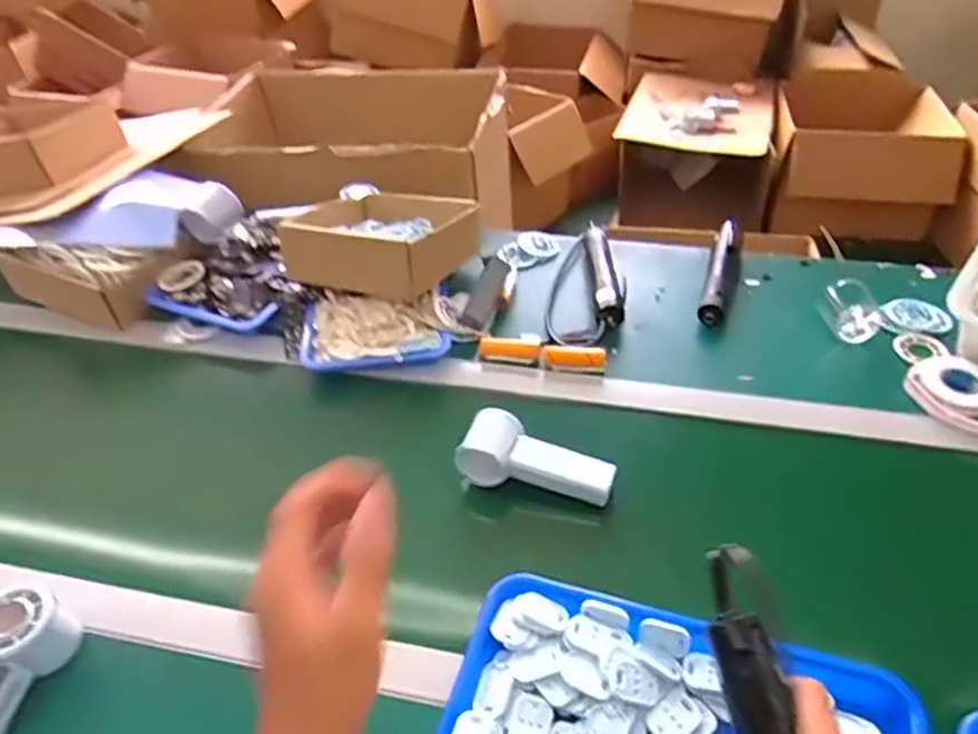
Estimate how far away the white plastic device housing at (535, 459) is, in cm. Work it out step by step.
Edge pixels: (464, 436), (606, 506)
Physical size across the view ~ 15.7 cm
Apparent size = sqrt((606 - 464)**2 + (506 - 436)**2) = 158 px
Focal length ~ 680 px
Distance = focal length * physical size / apparent size = 680 * 15.7 / 158 = 67.6 cm
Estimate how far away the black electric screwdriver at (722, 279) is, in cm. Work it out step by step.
Edge pixels: (735, 219), (711, 327)
Physical size across the view ~ 14.8 cm
Apparent size = sqrt((735 - 711)**2 + (327 - 219)**2) = 111 px
Distance = focal length * physical size / apparent size = 680 * 14.8 / 111 = 90.7 cm
